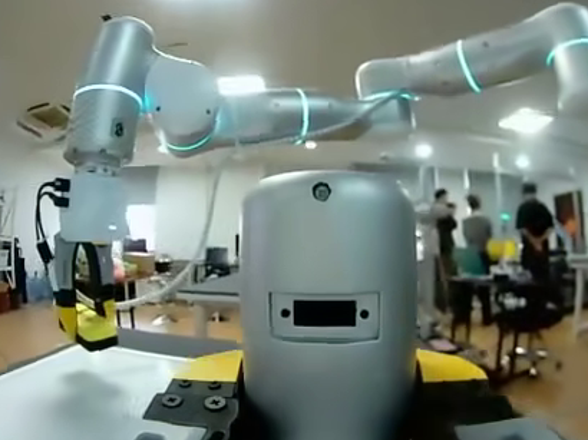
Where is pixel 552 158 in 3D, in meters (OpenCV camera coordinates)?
(4.381, -1.102, 3.734)

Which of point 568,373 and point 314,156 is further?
point 314,156

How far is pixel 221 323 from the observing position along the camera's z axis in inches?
138.28

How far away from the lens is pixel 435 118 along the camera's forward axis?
3435mm

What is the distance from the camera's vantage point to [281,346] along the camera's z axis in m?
0.071

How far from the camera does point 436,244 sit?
6.231 ft

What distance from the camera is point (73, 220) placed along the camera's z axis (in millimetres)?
270

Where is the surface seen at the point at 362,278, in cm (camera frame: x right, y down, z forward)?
(1.6, 1.4, 7.0)

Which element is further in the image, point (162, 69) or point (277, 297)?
point (162, 69)

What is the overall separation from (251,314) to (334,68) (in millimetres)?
3044

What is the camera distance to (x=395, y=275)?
7.2cm

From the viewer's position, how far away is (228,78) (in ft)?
9.293

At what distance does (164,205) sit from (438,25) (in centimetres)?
461.3

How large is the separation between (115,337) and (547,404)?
1.973 metres

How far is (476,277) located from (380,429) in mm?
2083

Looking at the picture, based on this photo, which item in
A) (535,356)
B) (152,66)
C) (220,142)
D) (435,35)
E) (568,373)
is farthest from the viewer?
(435,35)

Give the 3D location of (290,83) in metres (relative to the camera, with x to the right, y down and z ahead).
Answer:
(-0.070, -1.446, 3.012)

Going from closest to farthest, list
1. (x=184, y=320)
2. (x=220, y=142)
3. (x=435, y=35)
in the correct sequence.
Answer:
(x=220, y=142) < (x=435, y=35) < (x=184, y=320)

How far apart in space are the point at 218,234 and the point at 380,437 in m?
4.818

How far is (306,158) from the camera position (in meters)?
4.910

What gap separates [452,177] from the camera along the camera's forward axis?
4.334m

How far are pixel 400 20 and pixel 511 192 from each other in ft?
11.364

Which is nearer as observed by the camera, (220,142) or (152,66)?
(152,66)
